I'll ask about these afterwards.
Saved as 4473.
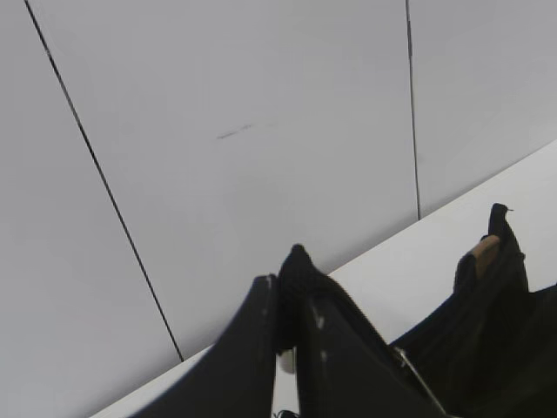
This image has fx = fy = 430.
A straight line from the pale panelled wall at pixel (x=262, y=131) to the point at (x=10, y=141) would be 24.9 centimetres long.
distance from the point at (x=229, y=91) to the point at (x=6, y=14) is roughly 20.4 centimetres
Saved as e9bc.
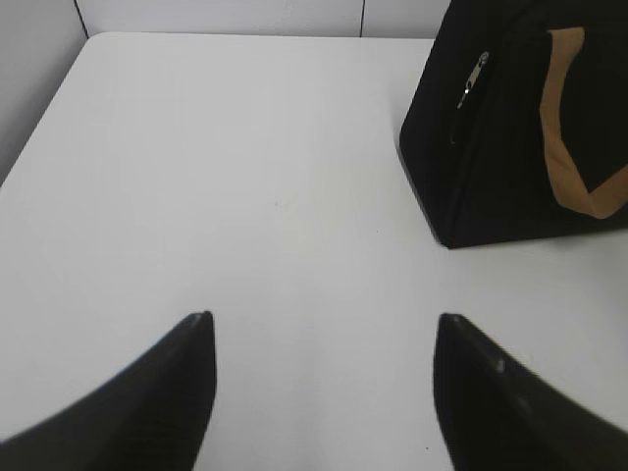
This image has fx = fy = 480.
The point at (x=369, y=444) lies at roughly 27.9 centimetres from the camera.
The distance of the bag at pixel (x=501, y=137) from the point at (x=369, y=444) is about 20.8 centimetres.
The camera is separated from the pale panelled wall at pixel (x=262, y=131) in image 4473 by 49.8 centimetres.
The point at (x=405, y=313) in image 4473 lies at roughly 51.2 centimetres from the camera.
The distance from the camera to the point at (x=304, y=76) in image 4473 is 50.1 centimetres.
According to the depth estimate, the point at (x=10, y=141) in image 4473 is 37.3 centimetres from the camera.
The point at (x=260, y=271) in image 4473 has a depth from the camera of 56.9 centimetres.
